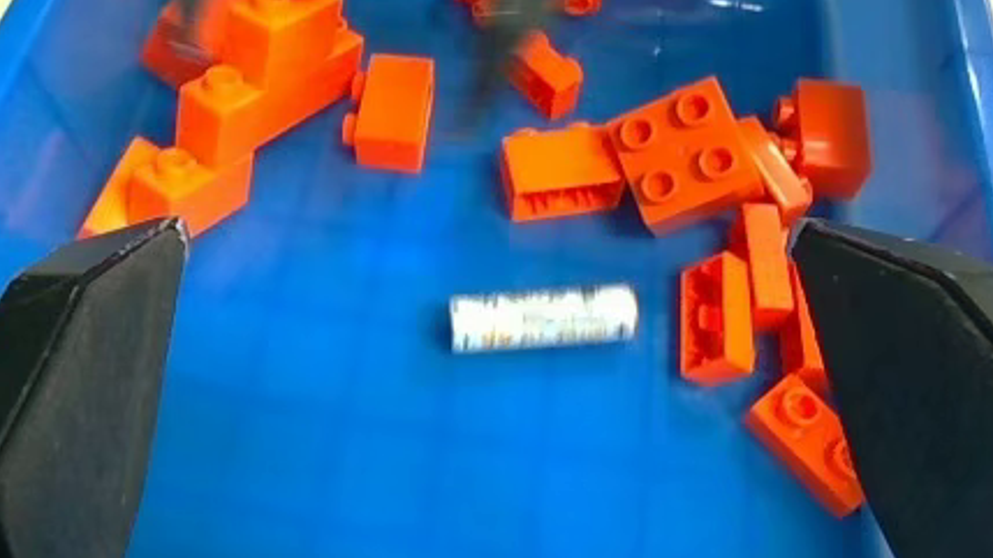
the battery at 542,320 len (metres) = 0.04
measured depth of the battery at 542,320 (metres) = 0.21
